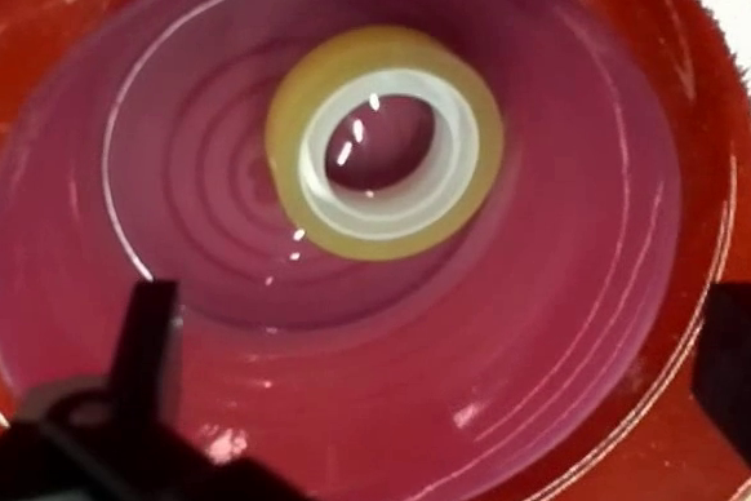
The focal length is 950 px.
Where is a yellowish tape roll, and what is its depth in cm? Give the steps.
Pixel: (389, 222)
Edges: (273, 178), (496, 104)
Span in pixels = √((496 − 273)² + (178 − 104)²) = 235 px
True span ≈ 4.6 cm
Distance = focal length × true span / span in pixels = 950 × 4.6 / 235 = 18.6 cm
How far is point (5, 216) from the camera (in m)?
0.197
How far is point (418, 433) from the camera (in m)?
0.235
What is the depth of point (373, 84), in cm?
17.8
